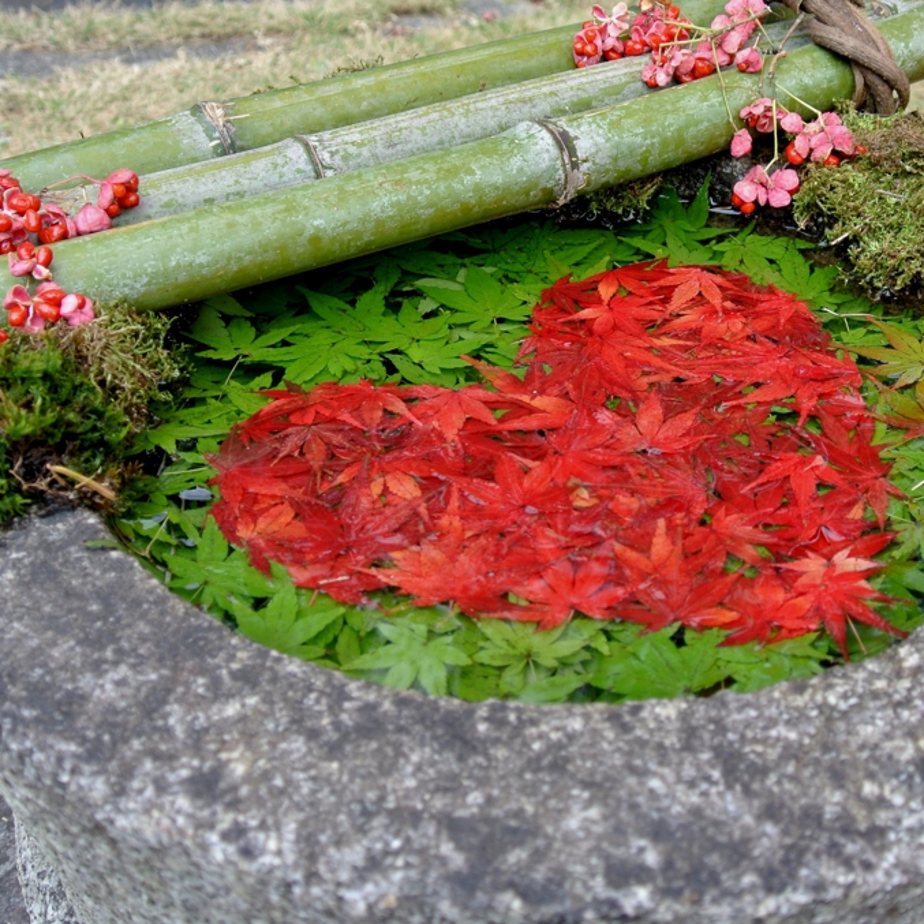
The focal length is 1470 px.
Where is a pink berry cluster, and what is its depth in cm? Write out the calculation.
Pixel: (796, 153)
Endpoints: (733, 186), (840, 119)
Size in pixels = √((840 - 733)² + (186 - 119)²) = 126 px
Physical size ≈ 7.4 cm
Distance from the camera = focal length · physical size / size in pixels = 1470 · 7.4 / 126 = 86.3 cm
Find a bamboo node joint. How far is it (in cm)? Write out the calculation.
Pixel: (569, 161)
Endpoints: (557, 123), (575, 197)
Size in pixels = √((575 - 557)² + (197 - 123)²) = 76 px
Physical size ≈ 4.2 cm
Distance from the camera = focal length · physical size / size in pixels = 1470 · 4.2 / 76 = 81.2 cm
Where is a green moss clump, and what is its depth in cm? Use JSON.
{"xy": [911, 194], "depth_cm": 83.9}
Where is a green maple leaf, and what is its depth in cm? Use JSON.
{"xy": [908, 354], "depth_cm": 78.7}
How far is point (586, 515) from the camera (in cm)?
67.8
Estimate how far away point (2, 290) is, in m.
0.707
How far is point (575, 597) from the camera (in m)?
0.648
